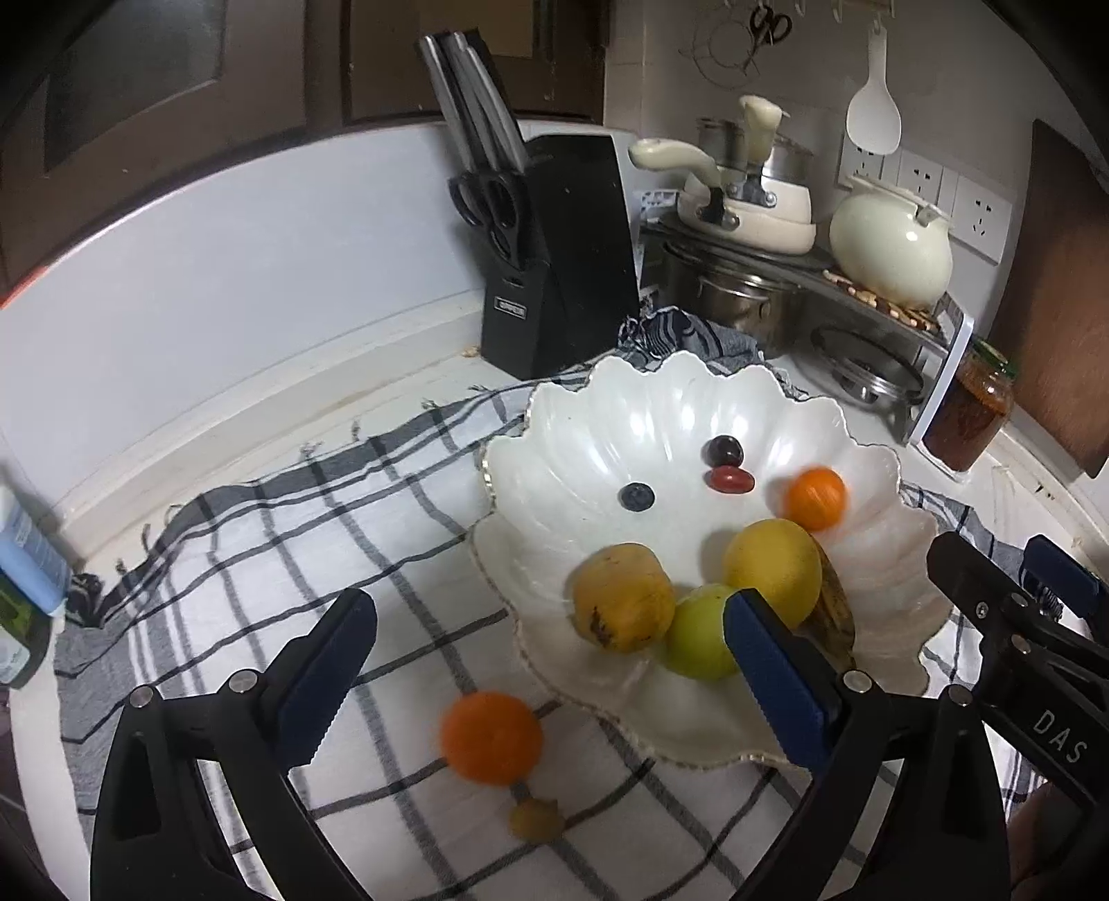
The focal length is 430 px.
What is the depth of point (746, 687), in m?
0.19
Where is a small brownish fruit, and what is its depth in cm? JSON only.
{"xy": [536, 818], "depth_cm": 13.7}
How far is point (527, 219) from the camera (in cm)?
29.1
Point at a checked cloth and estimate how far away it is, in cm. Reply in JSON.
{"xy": [229, 555], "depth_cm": 24.2}
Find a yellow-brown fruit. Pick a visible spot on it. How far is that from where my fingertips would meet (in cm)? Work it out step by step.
Where the fingertips would meet: pixel (548, 582), depth ≈ 13.1 cm
Yellow-brown fruit: pixel (622, 598), depth ≈ 19.4 cm
Ahead = object depth - fingertip depth = 19.4 - 13.1 = 6.3 cm
Right of the fingertips ≈ 3.5 cm
Down from the fingertips ≈ 2.5 cm
Distance = √(ahead² + right² + down²) = √(6.3² + 3.5² + 2.5²) = 7.6 cm
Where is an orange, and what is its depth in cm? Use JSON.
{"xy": [491, 737], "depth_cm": 15.2}
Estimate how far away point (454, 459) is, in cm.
31.7
